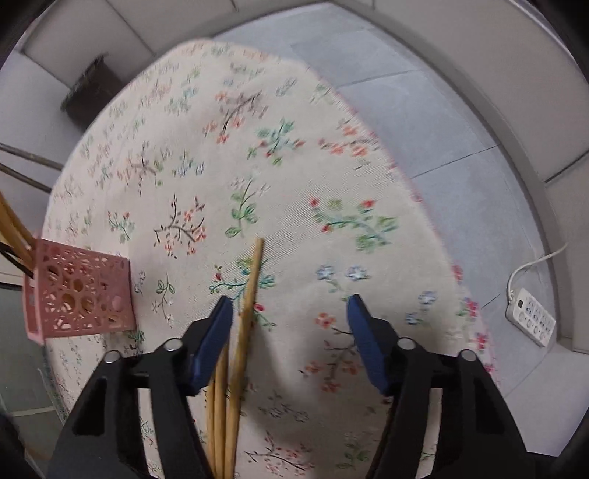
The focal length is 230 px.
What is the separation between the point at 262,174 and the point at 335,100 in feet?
0.293

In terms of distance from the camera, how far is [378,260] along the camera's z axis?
12.9 cm

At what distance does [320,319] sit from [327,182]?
88mm

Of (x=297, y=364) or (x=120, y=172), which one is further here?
(x=120, y=172)

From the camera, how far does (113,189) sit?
0.191m

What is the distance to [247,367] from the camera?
13.7 centimetres

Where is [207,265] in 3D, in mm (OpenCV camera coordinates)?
(-60, 16, 155)

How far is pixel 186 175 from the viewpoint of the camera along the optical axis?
172 mm

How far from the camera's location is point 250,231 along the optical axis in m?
0.153

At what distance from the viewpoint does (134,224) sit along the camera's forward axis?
18.1 centimetres

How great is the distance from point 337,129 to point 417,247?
10.1cm

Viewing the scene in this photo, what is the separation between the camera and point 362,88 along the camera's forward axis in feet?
1.491

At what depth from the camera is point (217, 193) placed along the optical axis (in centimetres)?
16.3

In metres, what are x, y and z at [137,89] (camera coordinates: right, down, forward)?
(-0.225, -0.226, 0.217)

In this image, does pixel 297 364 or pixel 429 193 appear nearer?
pixel 297 364

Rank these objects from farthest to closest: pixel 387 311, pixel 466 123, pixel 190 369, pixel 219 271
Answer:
pixel 466 123 → pixel 219 271 → pixel 387 311 → pixel 190 369

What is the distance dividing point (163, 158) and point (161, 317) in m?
0.143
